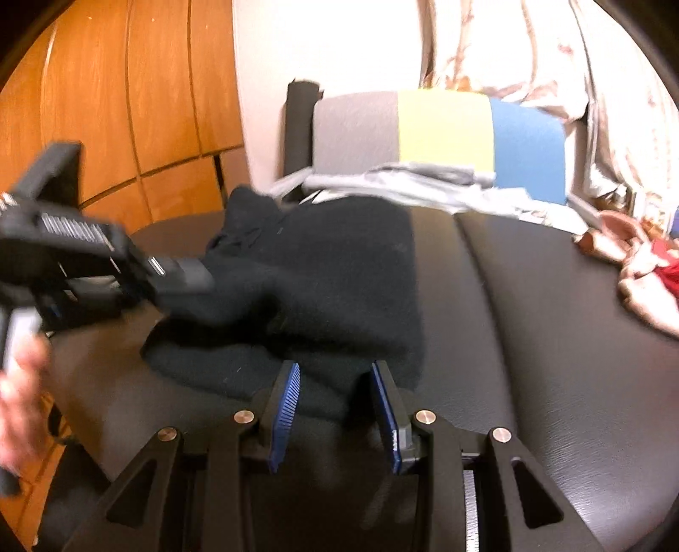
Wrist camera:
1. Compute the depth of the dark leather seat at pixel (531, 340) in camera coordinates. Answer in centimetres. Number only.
16.8
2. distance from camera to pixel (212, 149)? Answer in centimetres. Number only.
107.8
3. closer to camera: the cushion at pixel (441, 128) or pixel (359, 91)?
cushion at pixel (441, 128)
